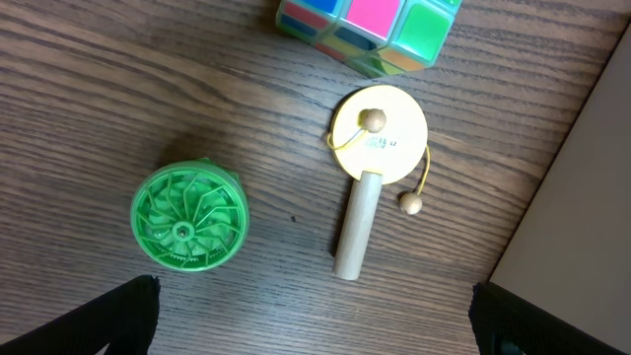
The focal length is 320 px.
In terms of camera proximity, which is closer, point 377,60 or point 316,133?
point 377,60

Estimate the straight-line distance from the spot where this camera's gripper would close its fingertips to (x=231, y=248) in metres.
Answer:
0.065

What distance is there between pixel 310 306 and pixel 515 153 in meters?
0.151

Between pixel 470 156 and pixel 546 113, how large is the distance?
0.168 ft

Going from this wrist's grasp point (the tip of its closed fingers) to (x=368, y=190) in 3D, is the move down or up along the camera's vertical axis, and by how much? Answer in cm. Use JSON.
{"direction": "up", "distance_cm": 2.7}

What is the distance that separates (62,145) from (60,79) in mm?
30

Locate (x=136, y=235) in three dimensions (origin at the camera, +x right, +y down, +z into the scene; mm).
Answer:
(-79, 25, 140)

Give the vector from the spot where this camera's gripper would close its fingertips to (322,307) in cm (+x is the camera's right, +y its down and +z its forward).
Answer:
(0.5, 4.3, 9.6)

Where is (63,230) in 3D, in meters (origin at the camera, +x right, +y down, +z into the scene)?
(-0.126, 0.026, 0.158)

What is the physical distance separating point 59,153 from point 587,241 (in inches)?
10.27

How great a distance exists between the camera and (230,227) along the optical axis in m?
0.145

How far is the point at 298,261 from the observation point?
0.596 feet

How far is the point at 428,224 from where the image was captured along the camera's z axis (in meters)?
0.189

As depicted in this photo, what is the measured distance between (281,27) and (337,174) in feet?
0.253

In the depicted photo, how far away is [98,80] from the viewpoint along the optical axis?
14.4cm

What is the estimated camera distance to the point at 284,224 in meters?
0.175

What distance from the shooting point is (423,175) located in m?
0.180

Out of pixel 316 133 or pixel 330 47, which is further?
pixel 316 133

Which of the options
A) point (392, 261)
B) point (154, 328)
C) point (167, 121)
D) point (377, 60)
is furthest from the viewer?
point (392, 261)

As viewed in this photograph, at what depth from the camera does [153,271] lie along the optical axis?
17.0cm

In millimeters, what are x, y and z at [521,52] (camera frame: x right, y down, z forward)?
(111, -68, 172)

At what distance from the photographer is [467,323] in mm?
212

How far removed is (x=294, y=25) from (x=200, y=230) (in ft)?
0.314

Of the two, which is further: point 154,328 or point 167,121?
point 167,121

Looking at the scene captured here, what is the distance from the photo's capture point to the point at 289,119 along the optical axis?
162 millimetres

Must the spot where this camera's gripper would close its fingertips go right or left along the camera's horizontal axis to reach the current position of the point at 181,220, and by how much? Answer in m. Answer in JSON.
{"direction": "left", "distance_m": 0.058}

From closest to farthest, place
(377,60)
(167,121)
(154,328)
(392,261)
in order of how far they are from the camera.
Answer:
(154,328) < (377,60) < (167,121) < (392,261)
